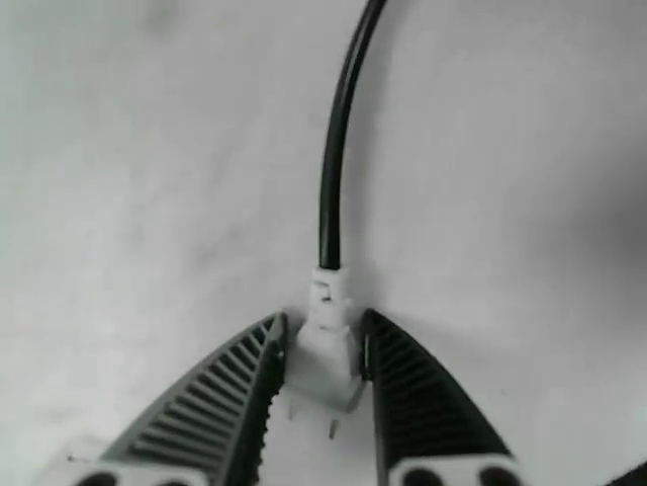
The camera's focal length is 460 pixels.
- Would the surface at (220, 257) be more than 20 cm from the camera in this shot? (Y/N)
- N.
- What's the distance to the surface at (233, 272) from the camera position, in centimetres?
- 11.5 cm.
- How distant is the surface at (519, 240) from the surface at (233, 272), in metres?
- 0.072 m.
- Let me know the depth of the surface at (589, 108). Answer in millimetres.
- 100 mm.
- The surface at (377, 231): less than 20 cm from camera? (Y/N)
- Y.
